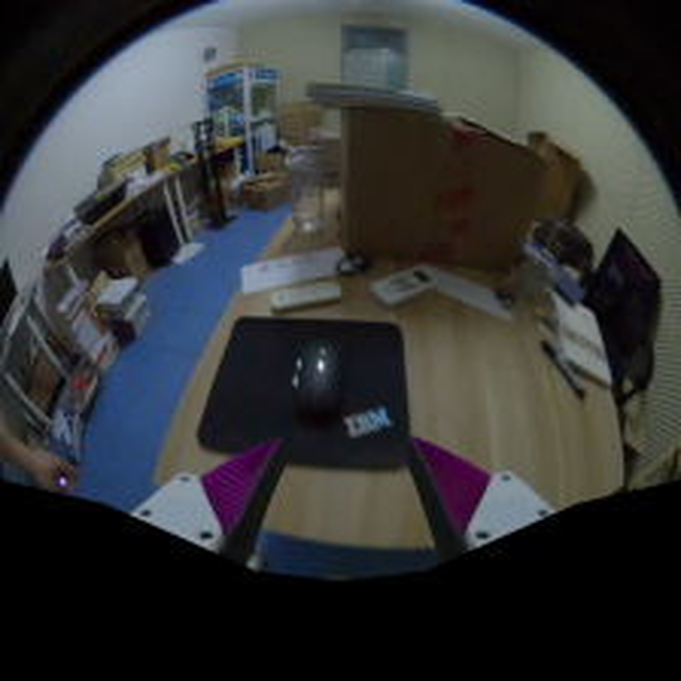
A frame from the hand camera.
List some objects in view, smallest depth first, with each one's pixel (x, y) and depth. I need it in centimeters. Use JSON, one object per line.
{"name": "black computer mouse", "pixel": [317, 381], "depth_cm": 29.6}
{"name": "black mouse pad", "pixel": [250, 396], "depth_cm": 31.8}
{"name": "cardboard box", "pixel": [433, 190], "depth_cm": 39.5}
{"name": "white remote control", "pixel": [317, 293], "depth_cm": 43.5}
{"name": "white remote control", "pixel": [393, 290], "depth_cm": 43.6}
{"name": "clear plastic jar", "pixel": [305, 162], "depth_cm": 44.8}
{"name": "white paper sheet", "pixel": [457, 287], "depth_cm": 47.9}
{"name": "white paper sheet", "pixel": [311, 266], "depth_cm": 50.8}
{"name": "cardboard box", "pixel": [156, 156], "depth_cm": 137.8}
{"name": "cardboard box", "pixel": [266, 193], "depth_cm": 214.6}
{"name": "cardboard box", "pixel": [266, 162], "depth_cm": 234.5}

